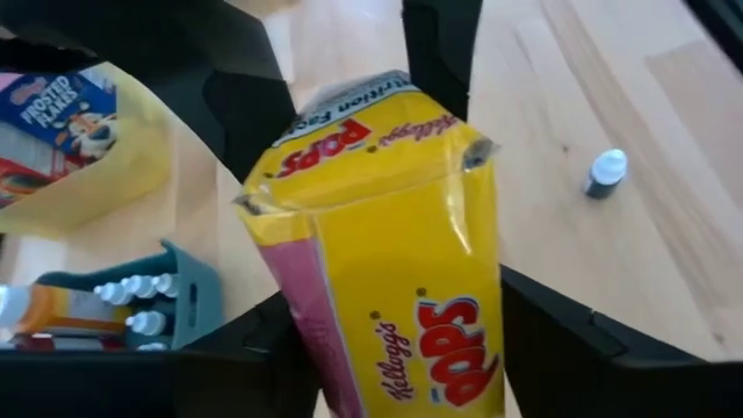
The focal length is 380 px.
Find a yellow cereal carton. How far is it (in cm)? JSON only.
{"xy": [367, 201], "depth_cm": 5.8}
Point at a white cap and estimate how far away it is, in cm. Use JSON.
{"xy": [610, 164], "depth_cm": 22.4}
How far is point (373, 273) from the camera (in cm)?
6.1
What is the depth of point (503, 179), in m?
0.28
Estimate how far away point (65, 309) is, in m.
0.28
